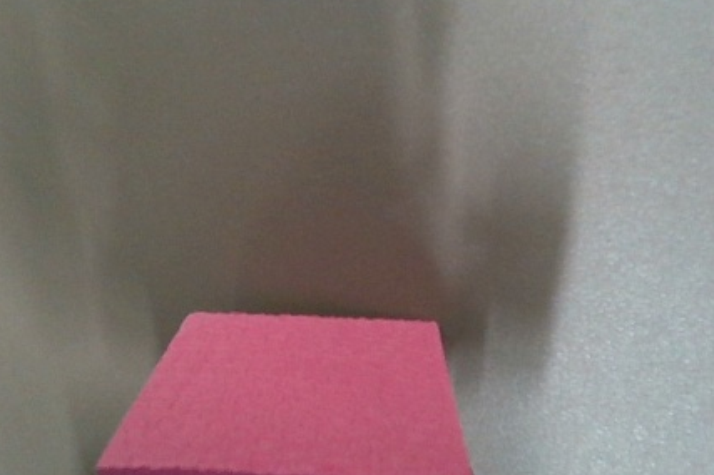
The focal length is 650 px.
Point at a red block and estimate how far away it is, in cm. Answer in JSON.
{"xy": [285, 474], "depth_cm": 10.3}
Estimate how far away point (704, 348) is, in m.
0.143
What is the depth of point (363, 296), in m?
0.155
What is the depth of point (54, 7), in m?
0.150
